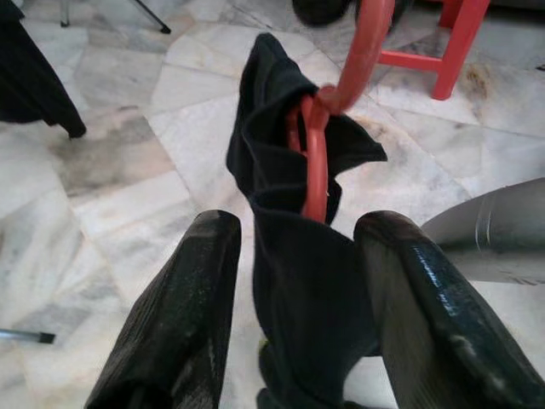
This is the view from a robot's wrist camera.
Input: Which one is closer to the lens, point (373, 99) or point (33, 330), in this image?
Output: point (33, 330)
Input: Based on this photo, what's the distance between point (437, 28) and point (442, 220) in centimeters?
Output: 107.2
Input: Which one's nearer, point (166, 129) or point (442, 220)?
Output: point (442, 220)
Input: Does point (530, 141) fall at a range of less than 200 cm from the camera? Yes or no?
Output: yes
Input: I need to know: is point (103, 140) over 80 cm from the camera? Yes or no?
Output: yes
